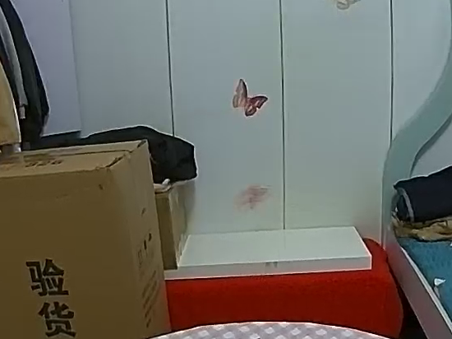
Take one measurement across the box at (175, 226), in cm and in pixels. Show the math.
Actual size: about 27.4 cm
Edges: (173, 183), (177, 265)
Size in the image = sqrt((177 - 173)^2 + (265 - 183)^2) = 82 px
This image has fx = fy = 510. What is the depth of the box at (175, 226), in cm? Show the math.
Distance = focal length * actual size / size in the image = 510 * 27.4 / 82 = 170.4 cm
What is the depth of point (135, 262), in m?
1.240
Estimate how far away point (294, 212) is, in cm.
189.4
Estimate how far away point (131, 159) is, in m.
1.271
